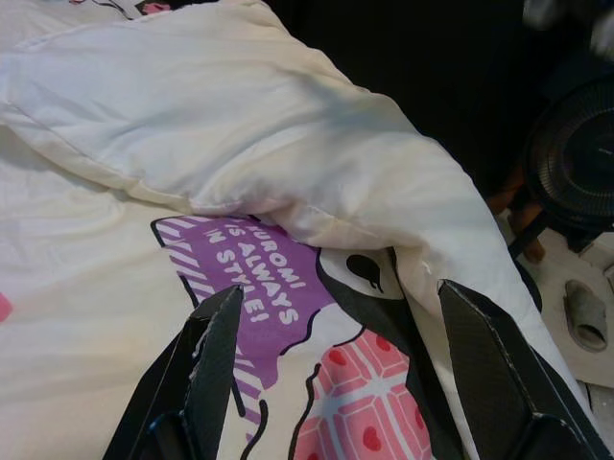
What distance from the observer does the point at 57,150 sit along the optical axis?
244 millimetres

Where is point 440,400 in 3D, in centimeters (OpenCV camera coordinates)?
(6.6, 8.5, 19.7)

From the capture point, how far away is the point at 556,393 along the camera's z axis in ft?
0.234

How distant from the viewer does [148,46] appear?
278 mm

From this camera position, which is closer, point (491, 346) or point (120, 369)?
point (491, 346)

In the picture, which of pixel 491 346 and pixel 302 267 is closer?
pixel 491 346

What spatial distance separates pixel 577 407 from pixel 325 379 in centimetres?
13.0

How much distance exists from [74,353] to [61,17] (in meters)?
0.373

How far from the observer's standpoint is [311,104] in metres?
0.273

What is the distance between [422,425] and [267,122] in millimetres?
202

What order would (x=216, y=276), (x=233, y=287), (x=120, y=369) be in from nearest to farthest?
(x=233, y=287), (x=120, y=369), (x=216, y=276)

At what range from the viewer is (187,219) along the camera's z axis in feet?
0.817

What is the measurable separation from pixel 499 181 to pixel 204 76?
2.919ft

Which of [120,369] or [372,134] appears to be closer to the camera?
[120,369]

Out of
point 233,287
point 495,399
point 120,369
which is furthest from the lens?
point 120,369

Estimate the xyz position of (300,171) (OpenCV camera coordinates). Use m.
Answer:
(-0.006, -0.037, 0.242)

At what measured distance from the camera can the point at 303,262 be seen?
0.243 metres

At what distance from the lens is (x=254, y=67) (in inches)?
11.39

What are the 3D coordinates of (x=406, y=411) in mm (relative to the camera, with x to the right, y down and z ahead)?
(46, 87, 188)

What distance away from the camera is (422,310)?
214mm

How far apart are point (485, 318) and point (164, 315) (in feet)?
0.515

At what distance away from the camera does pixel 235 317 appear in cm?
10.9

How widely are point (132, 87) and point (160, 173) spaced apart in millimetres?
62
